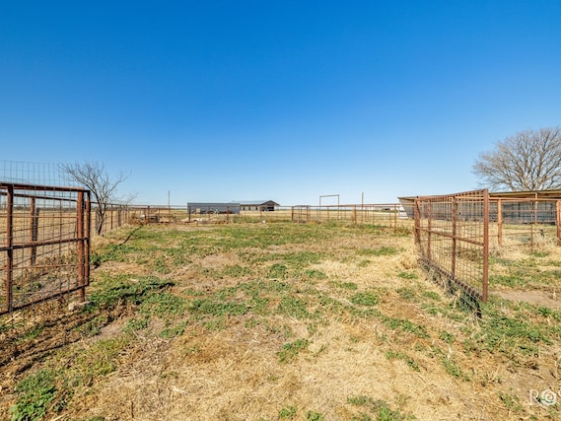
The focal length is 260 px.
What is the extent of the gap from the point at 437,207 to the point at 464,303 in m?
2.44

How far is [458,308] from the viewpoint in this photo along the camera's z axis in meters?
4.50

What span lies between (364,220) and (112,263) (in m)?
18.2

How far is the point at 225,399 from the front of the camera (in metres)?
2.40

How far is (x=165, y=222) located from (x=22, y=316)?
20565 mm

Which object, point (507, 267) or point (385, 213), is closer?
point (507, 267)

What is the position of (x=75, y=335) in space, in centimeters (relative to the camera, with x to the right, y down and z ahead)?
(-275, 168, 346)

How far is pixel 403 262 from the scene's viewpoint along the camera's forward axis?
727 centimetres

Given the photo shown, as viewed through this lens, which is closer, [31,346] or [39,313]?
[31,346]

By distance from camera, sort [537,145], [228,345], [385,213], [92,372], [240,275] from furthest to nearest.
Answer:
[537,145] → [385,213] → [240,275] → [228,345] → [92,372]

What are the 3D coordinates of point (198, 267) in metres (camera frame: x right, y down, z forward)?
(-2.29, 1.61, 7.24)

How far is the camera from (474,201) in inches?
195

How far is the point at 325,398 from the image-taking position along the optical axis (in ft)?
7.97

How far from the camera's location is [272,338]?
3.53 m

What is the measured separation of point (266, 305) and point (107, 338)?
93.5 inches

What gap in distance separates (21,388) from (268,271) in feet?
16.0

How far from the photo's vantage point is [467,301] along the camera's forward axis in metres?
4.48

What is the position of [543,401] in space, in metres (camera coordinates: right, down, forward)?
(2.41, 1.75, 2.39)

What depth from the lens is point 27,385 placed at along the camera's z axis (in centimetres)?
248

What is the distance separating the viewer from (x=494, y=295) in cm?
512

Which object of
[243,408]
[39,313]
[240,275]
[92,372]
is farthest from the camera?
[240,275]

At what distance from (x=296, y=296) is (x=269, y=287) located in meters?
0.74

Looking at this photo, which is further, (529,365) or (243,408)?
(529,365)
